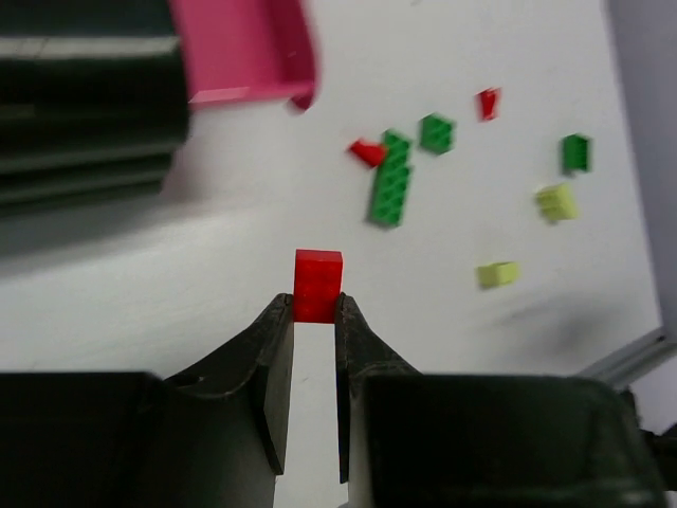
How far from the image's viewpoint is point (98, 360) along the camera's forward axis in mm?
296

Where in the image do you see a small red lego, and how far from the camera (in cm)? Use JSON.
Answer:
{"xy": [318, 285], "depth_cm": 13.9}

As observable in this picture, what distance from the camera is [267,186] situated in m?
0.362

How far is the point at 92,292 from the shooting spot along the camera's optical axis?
0.296 m

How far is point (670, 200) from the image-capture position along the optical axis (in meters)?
0.658

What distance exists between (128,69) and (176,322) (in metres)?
0.216

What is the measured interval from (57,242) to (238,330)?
0.146 metres

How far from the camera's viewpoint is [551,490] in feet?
0.094

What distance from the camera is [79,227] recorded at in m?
0.294

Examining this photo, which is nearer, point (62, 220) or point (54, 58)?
point (54, 58)

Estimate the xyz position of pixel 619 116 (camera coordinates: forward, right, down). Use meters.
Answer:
(0.636, 0.448, -0.219)

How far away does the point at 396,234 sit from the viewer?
1.391ft

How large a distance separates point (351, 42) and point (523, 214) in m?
0.291

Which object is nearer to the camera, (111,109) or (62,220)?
(111,109)

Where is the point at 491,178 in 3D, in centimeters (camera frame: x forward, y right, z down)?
(49.4, 19.2, -9.5)

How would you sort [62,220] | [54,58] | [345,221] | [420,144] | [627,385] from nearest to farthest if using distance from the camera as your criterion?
[54,58] < [62,220] < [345,221] < [420,144] < [627,385]

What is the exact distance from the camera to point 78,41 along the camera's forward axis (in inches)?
5.47

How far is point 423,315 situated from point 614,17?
63.1cm
